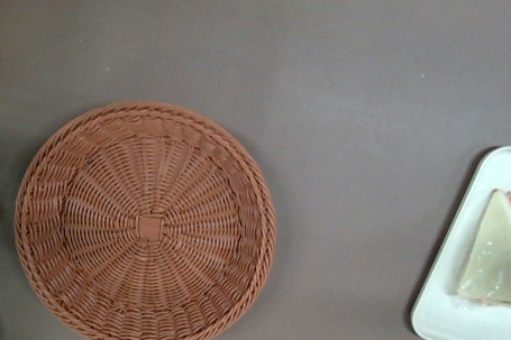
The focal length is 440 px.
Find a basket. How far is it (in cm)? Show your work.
Position in the image: (145, 227)
Opposite edges: (15, 211), (274, 243)
Apparent size = √((274 − 15)² + (243 − 211)²) = 261 px
Physical size ≈ 29.0 cm
Depth = focal length × physical size ÷ apparent size = 440 × 29.0 ÷ 261 = 48.9 cm
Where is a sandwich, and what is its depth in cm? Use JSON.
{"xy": [510, 269], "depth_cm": 51.2}
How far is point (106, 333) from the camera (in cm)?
51.6
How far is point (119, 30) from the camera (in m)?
0.497
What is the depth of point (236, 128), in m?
0.520
